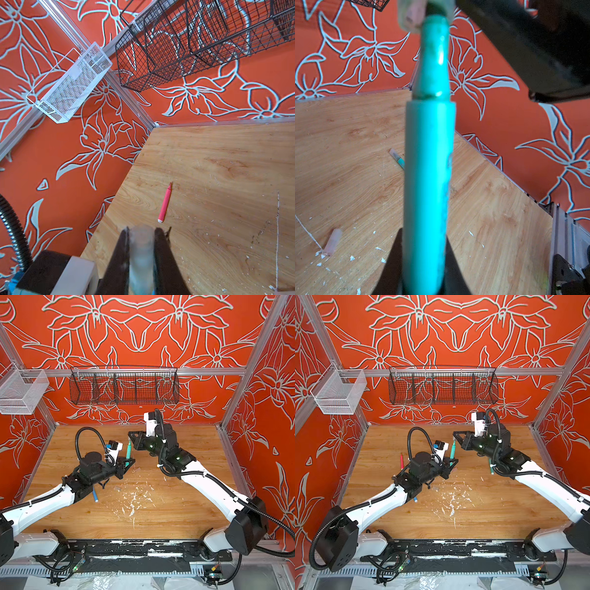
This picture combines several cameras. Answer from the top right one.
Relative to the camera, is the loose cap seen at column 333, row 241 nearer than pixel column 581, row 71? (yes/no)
no

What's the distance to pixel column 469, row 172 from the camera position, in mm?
approximately 550mm

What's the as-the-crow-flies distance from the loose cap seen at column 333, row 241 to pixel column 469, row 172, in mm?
approximately 402mm

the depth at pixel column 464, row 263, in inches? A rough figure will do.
approximately 14in

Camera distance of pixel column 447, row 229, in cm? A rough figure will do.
approximately 38cm

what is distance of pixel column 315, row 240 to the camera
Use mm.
approximately 244mm

